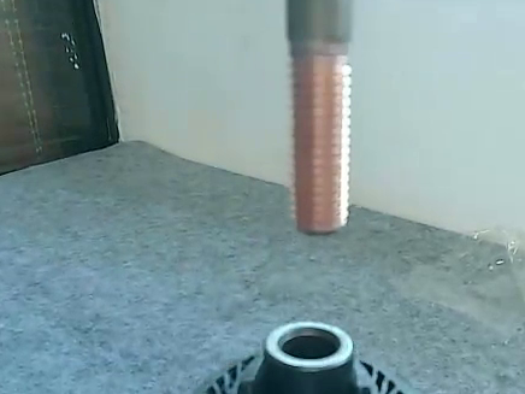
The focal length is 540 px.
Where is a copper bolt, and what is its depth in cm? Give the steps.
Pixel: (320, 74)
Edges: (321, 53), (321, 233)
Size in the image = 233 − 53 = 180 px
Actual size ≈ 2.8 cm
Depth = focal length × actual size ÷ size in the image = 540 × 2.8 ÷ 180 = 8.4 cm
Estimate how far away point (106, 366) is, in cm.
33.8
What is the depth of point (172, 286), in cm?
42.3
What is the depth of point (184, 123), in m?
0.69
